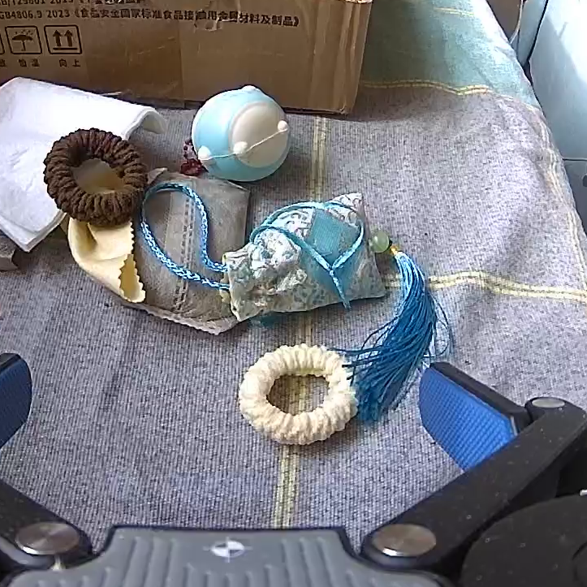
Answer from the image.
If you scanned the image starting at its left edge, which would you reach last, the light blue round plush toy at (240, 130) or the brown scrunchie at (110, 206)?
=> the light blue round plush toy
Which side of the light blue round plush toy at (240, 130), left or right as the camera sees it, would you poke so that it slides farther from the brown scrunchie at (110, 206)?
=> left
